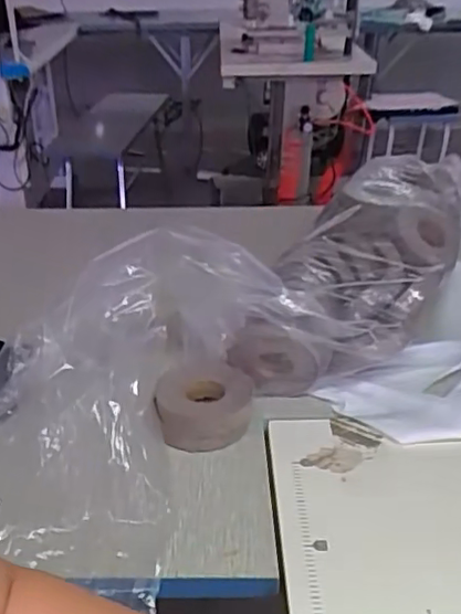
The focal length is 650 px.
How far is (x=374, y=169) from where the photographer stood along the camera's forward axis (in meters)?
0.929

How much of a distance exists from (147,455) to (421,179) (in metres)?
0.556

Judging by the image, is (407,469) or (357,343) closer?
(407,469)

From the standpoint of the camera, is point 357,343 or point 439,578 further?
point 357,343

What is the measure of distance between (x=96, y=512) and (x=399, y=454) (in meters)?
0.283

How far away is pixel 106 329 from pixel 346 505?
0.268 m

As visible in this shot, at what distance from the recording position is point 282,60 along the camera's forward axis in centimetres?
258.8

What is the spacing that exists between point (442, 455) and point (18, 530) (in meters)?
0.380

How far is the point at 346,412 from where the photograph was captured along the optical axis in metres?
0.656

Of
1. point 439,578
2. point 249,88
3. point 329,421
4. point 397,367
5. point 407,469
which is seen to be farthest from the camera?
point 249,88

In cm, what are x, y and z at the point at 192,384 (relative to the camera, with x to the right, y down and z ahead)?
(-3.7, 7.8, 64.0)

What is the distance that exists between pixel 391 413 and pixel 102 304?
0.305m

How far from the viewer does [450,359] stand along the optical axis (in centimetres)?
73.3

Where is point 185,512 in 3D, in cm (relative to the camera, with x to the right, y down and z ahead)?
(-3.8, 17.5, 53.5)

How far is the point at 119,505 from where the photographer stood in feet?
1.681

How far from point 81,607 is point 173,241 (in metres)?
0.334

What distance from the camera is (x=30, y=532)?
48.7 centimetres

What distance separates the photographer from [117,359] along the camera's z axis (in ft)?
1.898

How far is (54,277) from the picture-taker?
46.50 inches

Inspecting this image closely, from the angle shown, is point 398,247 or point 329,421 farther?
point 398,247

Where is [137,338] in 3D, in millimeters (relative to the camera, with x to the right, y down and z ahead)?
(-88, 31, 618)

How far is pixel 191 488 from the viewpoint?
0.560 m

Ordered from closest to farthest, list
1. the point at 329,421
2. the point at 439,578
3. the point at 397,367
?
the point at 439,578 → the point at 329,421 → the point at 397,367
